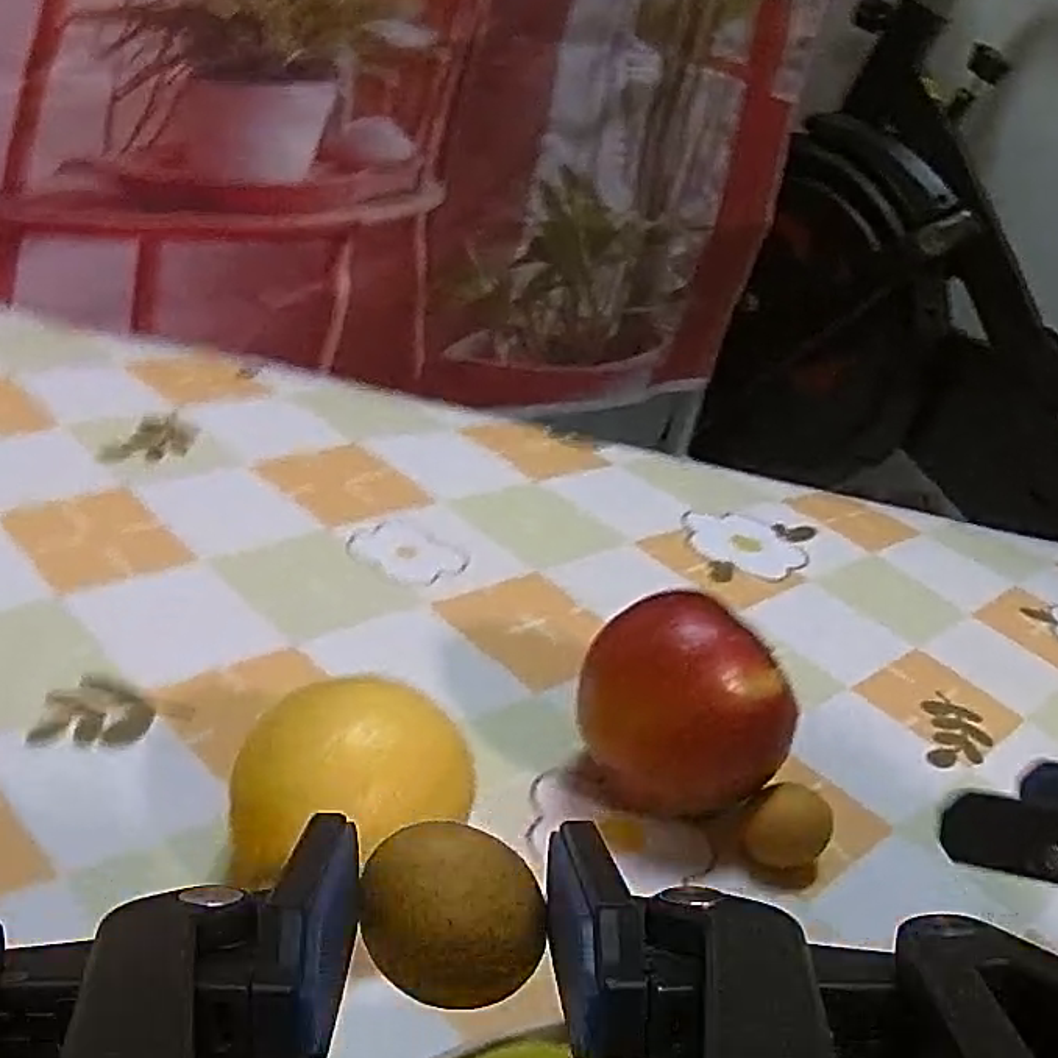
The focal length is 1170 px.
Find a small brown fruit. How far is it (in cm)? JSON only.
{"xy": [785, 823], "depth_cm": 31.1}
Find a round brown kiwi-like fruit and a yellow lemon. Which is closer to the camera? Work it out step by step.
Round brown kiwi-like fruit: at (454, 916), depth ≈ 13.8 cm
Yellow lemon: at (353, 773), depth ≈ 25.8 cm
Comparison: 13.8 < 25.8
Answer: round brown kiwi-like fruit
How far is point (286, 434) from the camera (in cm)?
49.3
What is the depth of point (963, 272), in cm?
126.5
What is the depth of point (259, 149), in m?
0.89
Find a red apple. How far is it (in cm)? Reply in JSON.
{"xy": [684, 706], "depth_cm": 29.9}
